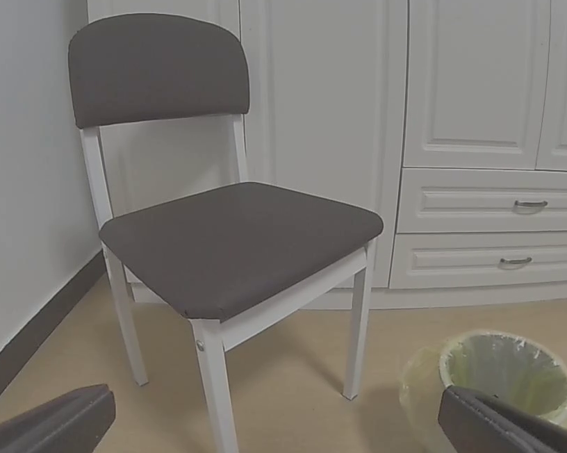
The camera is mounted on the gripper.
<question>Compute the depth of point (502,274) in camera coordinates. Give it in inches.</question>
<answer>39.8 inches, roughly.</answer>
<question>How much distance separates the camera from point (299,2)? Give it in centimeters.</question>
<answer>I'd estimate 75.0 centimeters.</answer>
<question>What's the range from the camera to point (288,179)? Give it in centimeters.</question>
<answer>Around 92.4 centimeters.</answer>
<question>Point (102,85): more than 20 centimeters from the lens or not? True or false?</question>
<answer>true</answer>
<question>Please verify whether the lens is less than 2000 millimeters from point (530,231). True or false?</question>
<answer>true</answer>
